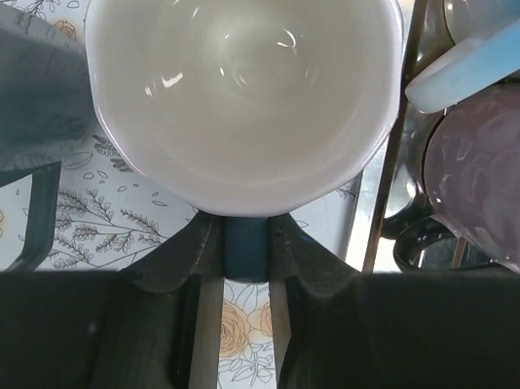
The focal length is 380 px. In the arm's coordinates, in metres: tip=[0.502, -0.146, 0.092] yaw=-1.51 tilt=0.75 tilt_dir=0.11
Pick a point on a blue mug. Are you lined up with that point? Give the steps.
Blue mug: pixel (18, 96)
Going straight down, the gripper lands at: (246, 205)
Offset right in the image ≈ -0.078 m
Offset up in the image ≈ 0.042 m
Image right, in the arm's axes = (cos(yaw), sin(yaw)) = (cos(-1.51), sin(-1.51)) = (0.061, -0.998)
Image up, in the arm's axes = (-sin(yaw), cos(yaw)) = (0.998, 0.061)
Move = offset right · image right + offset up · image up = -0.078 · (0.061, -0.998) + 0.042 · (0.998, 0.061) = (0.037, 0.080) m
Goal = tip + move = (0.502, -0.146) + (0.037, 0.080) = (0.539, -0.066) m
Length of the move = √(0.037² + 0.080²) = 0.088 m
Lined up (within 0.02 m)? 0.088 ≥ 0.02, so no
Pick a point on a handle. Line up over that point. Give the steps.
Handle: pixel (477, 62)
Going straight down, the gripper lands at: (246, 205)
Offset right in the image ≈ 0.086 m
Offset up in the image ≈ 0.055 m
Image right, in the arm's axes = (cos(yaw), sin(yaw)) = (cos(-1.51), sin(-1.51)) = (0.061, -0.998)
Image up, in the arm's axes = (-sin(yaw), cos(yaw)) = (0.998, 0.061)
Move = offset right · image right + offset up · image up = 0.086 · (0.061, -0.998) + 0.055 · (0.998, 0.061) = (0.060, -0.082) m
Goal = tip + move = (0.502, -0.146) + (0.060, -0.082) = (0.562, -0.228) m
Length of the move = √(0.060² + (-0.082)²) = 0.102 m
Lined up already (within 0.02 m)? 0.102 ≥ 0.02, so no
